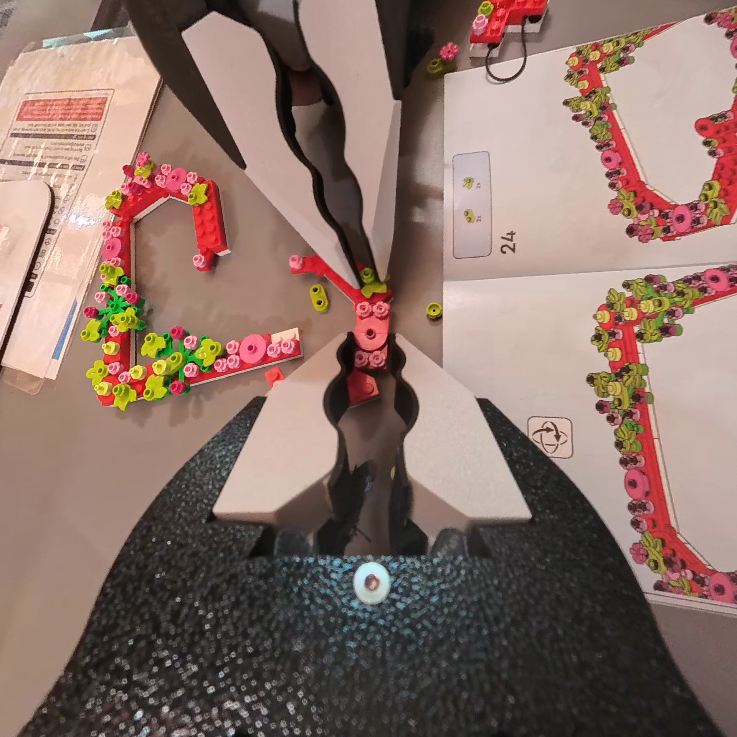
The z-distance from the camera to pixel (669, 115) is 0.139 metres.
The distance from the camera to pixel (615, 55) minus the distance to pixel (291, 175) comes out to 0.032 metres.
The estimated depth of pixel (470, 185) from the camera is 0.152 metres.
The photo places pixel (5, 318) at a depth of 0.229 metres.
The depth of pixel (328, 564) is 0.052 metres.
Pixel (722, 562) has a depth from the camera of 0.107 metres.
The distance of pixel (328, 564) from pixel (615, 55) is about 0.247 metres.
